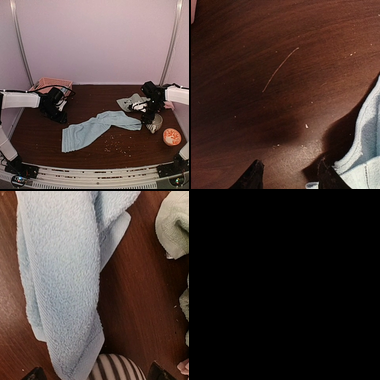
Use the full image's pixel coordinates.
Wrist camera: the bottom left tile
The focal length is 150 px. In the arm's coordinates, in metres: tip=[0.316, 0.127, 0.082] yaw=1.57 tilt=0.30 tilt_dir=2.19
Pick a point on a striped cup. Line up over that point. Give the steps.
Striped cup: pixel (104, 378)
Where the gripper would land: (89, 353)
Gap right in the image ≈ 0.011 m
Gap up in the image ≈ -0.027 m
Image right, in the arm's axes = (cos(yaw), sin(yaw)) = (cos(1.57), sin(1.57)) = (0.001, 1.000)
Image up, in the arm's axes = (-sin(yaw), cos(yaw)) = (-1.000, 0.001)
Move = gap right × image right + gap up × image up = 0.011 × (0.001, 1.000) + (-0.027) × (-1.000, 0.001) = (0.027, 0.011) m
New position = tip + move = (0.316, 0.127) + (0.027, 0.011) = (0.343, 0.138) m
Length of the move = √(0.027² + 0.011²) = 0.029 m
Lined up before the move (within 0.02 m)? 0.029 ≥ 0.02, so no
